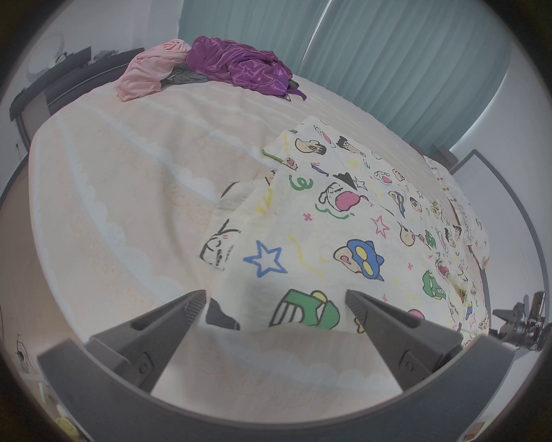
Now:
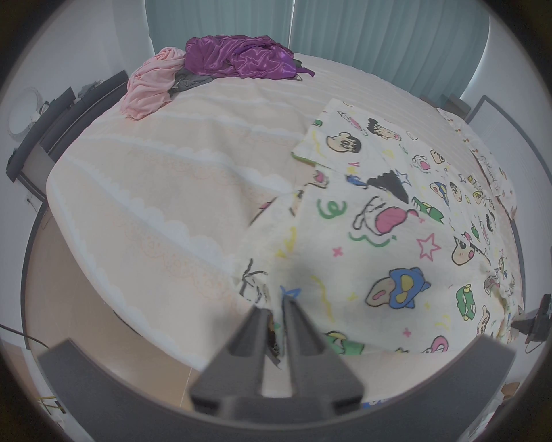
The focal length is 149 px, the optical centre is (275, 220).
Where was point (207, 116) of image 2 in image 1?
[178, 113]
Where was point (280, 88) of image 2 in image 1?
[263, 102]
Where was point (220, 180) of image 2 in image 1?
[151, 174]
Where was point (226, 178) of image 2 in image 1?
[157, 173]
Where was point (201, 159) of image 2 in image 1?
[147, 151]
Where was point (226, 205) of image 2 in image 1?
[144, 199]
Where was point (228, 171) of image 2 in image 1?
[163, 167]
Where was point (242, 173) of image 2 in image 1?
[173, 172]
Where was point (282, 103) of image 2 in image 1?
[254, 115]
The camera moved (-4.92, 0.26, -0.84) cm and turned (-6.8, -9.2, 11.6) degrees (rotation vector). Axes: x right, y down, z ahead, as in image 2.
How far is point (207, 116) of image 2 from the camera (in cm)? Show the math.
In image 1: (178, 113)
Lens distortion: too large to triangulate
Depth by eye ≈ 18.2 cm
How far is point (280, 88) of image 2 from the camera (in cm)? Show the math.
In image 1: (263, 102)
Lens distortion: too large to triangulate
Depth by eye ≈ 24.8 cm
